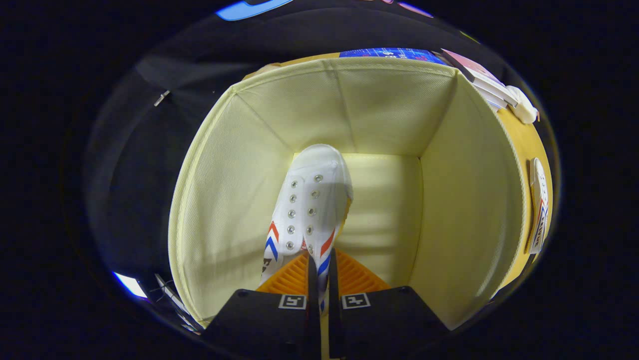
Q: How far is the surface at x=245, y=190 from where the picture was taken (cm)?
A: 15.1
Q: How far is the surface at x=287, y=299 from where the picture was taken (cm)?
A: 6.0
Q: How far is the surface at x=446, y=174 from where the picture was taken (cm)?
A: 12.7
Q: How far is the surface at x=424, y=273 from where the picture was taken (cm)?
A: 14.2
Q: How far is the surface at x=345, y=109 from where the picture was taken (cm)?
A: 13.1
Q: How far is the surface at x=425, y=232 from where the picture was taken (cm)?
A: 17.1
